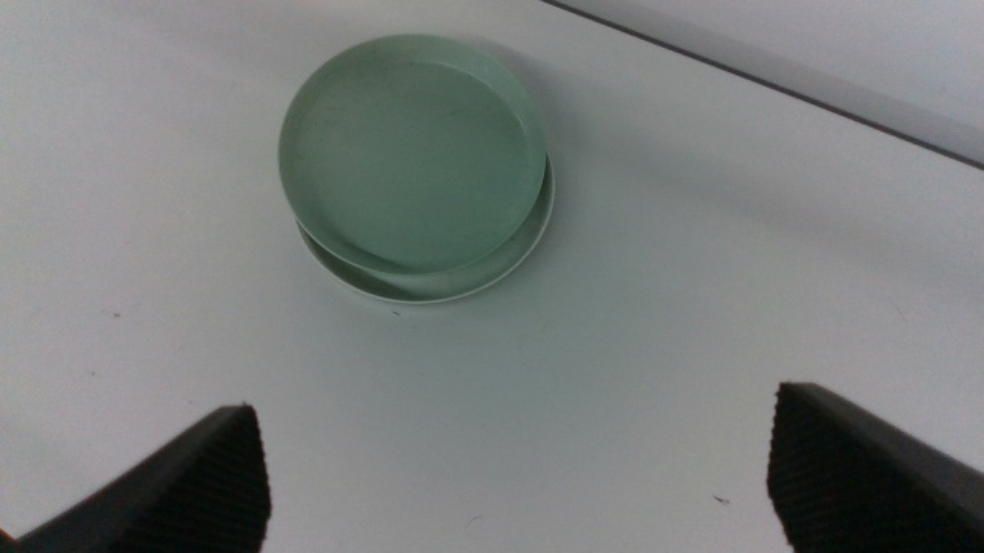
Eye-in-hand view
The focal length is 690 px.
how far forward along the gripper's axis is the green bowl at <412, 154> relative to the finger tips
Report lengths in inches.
16.5 inches or so.
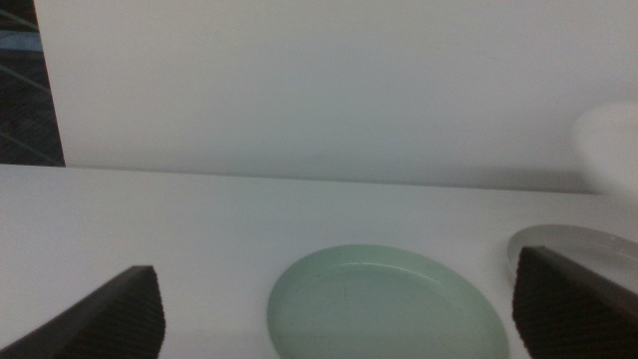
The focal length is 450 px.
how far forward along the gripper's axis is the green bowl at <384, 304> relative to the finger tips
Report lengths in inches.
8.4 inches or so.
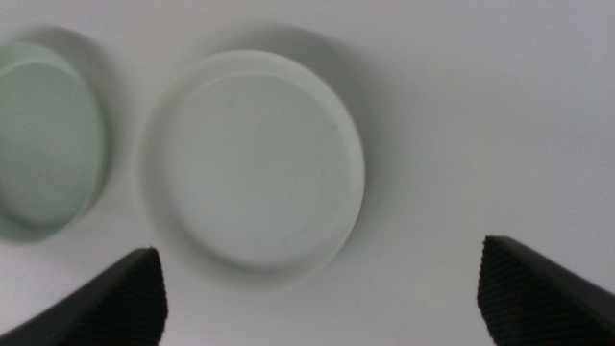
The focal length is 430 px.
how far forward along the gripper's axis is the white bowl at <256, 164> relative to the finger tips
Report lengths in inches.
8.6 inches or so.
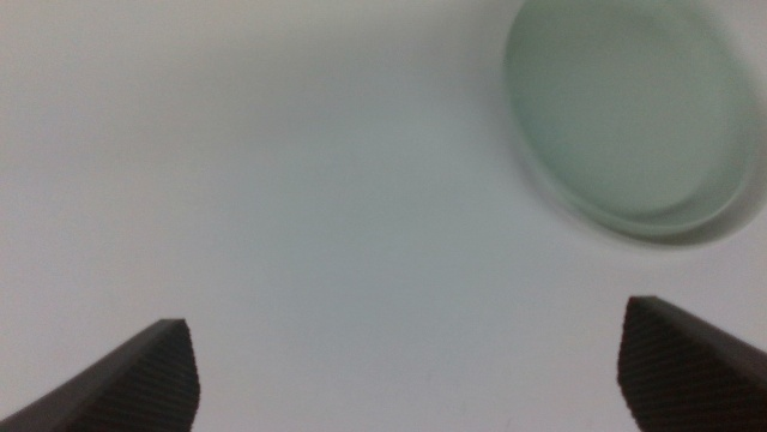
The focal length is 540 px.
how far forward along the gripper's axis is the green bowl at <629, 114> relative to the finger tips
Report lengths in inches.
11.8 inches or so.
